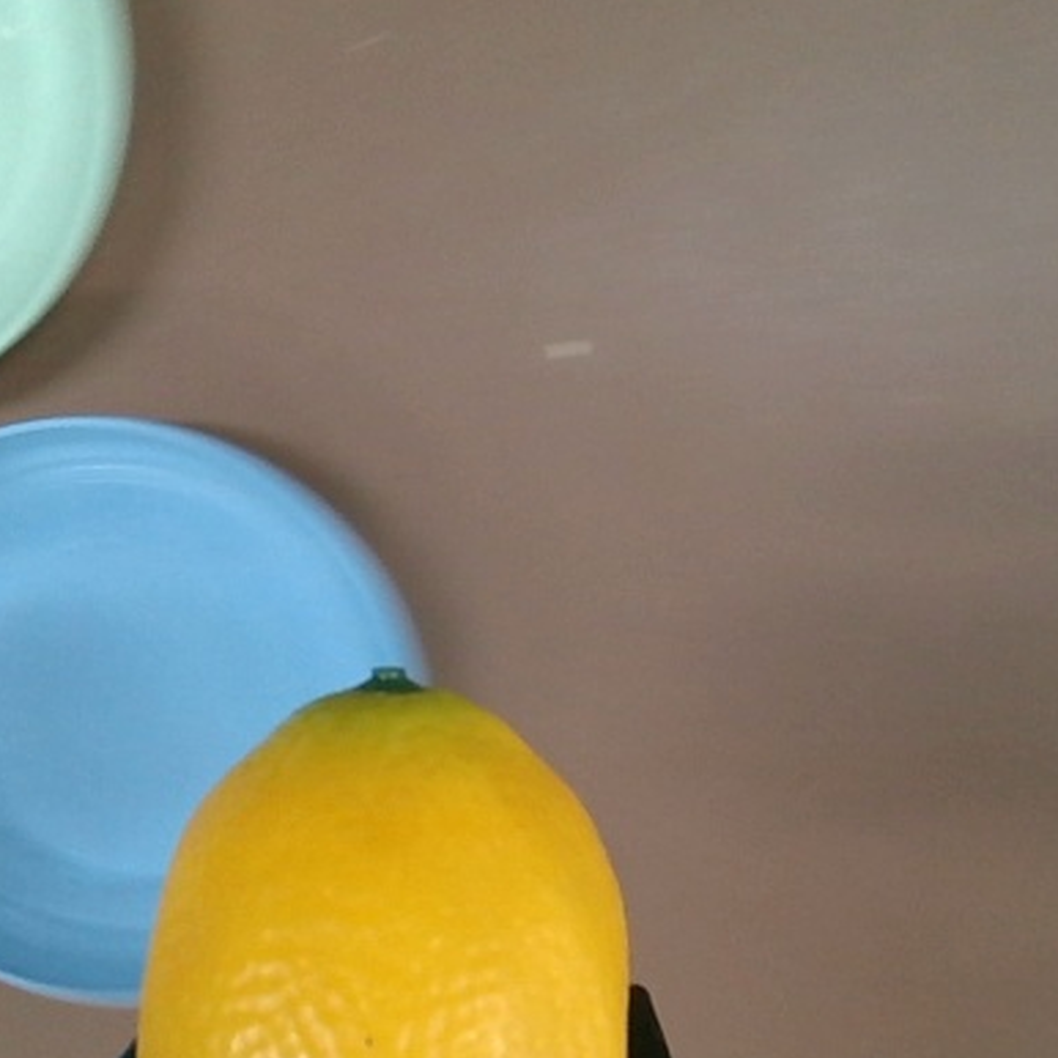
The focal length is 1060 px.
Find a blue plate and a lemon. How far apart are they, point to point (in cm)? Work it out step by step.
Blue plate: pixel (67, 615), depth ≈ 33.5 cm
Lemon: pixel (390, 974), depth ≈ 10.6 cm
Difference across the image ≈ 12.8 cm
Depth difference = 33.5 - 10.6 = 22.9 cm
Total distance = √(difference across the image² + depth difference²) = √(12.8² + 22.9²) = 26.2 cm
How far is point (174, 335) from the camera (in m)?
0.321
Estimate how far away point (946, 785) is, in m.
0.372
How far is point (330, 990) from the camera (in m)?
0.106
